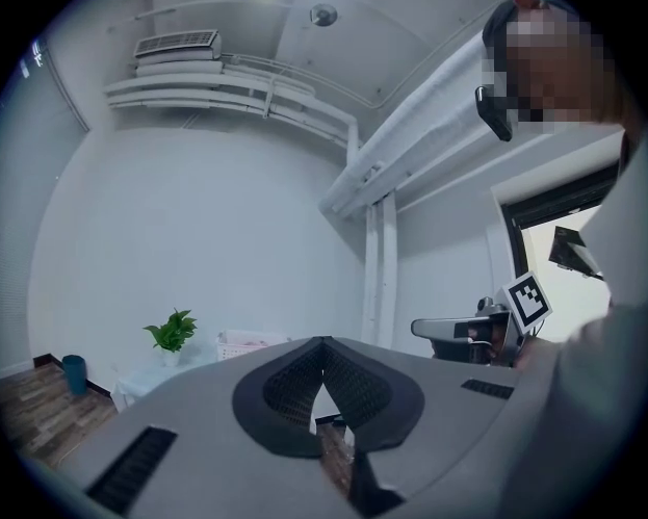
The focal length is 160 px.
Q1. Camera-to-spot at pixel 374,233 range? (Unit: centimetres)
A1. 115.4

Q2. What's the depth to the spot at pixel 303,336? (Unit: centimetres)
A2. 114.6

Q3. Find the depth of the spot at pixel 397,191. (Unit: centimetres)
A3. 110.9

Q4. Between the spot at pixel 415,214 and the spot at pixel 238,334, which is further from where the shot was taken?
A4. spot at pixel 415,214

